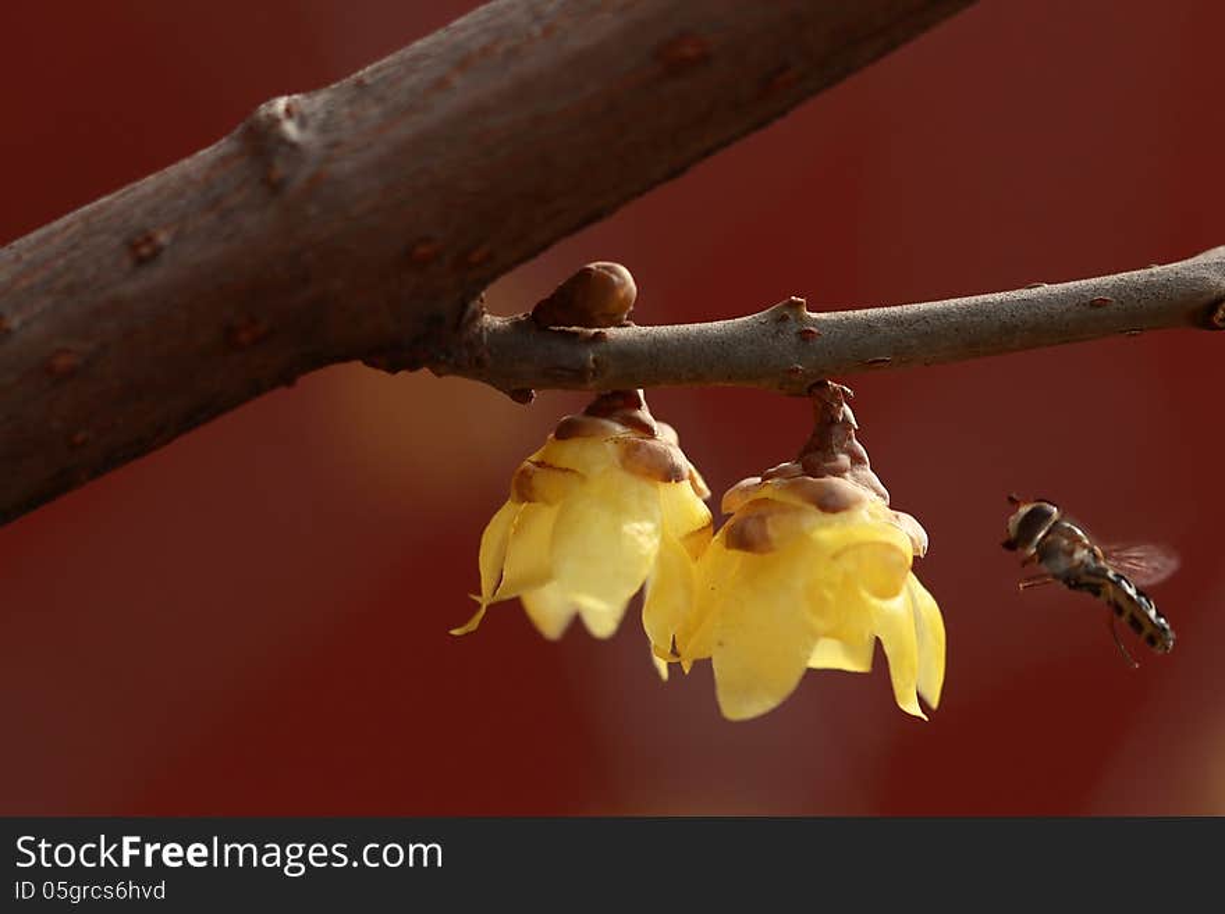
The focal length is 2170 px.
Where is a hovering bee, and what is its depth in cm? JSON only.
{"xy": [1093, 569], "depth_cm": 13.7}
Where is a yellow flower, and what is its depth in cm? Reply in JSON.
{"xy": [812, 580], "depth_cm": 11.4}
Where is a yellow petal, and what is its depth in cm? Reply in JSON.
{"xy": [763, 633], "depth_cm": 11.2}
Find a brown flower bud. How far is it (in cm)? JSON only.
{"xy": [589, 298], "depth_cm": 11.1}
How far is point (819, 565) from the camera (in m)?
0.114
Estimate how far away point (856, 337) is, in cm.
11.2
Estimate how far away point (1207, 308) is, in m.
0.114
